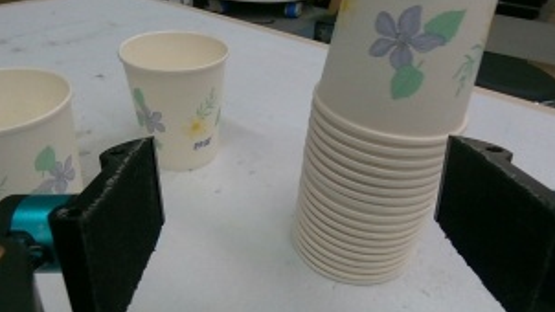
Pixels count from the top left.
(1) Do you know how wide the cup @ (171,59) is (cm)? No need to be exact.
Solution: 6 cm
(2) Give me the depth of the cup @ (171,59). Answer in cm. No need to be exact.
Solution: 29 cm
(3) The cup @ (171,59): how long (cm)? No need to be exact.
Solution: 10 cm
